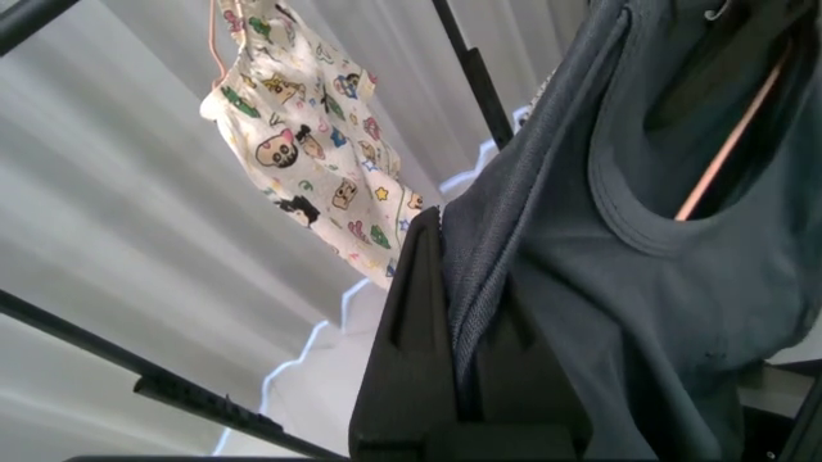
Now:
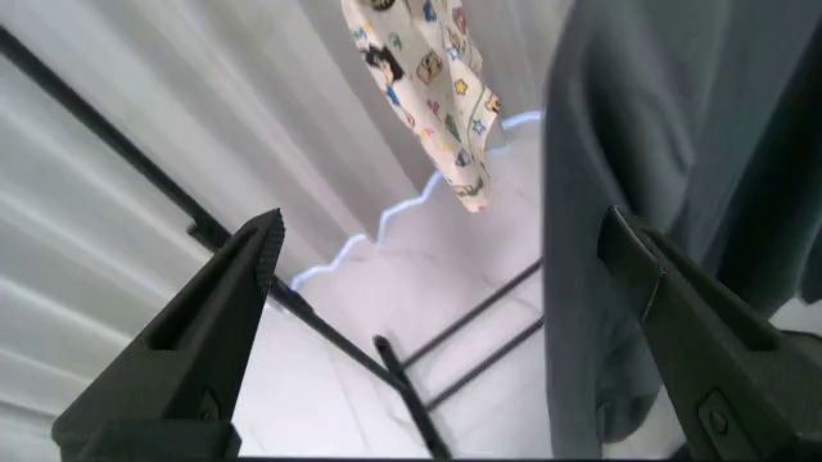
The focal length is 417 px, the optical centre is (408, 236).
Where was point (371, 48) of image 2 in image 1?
[283, 200]
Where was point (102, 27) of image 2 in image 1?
[26, 181]
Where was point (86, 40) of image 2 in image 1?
[11, 196]
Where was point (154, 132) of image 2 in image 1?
[94, 269]
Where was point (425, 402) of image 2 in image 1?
out of view
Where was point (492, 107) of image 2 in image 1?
[414, 205]
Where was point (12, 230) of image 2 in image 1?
out of view
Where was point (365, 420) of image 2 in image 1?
out of view
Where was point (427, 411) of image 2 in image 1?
out of view
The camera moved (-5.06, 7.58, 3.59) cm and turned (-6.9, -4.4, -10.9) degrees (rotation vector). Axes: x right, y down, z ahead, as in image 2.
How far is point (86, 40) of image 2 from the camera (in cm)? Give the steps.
Match in image 1: (11, 196)
Lens distortion: too large to triangulate
Depth ~ 88.1 cm
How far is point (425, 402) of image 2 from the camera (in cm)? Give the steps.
Match in image 1: out of view, so can't triangulate
Depth ~ 103.3 cm
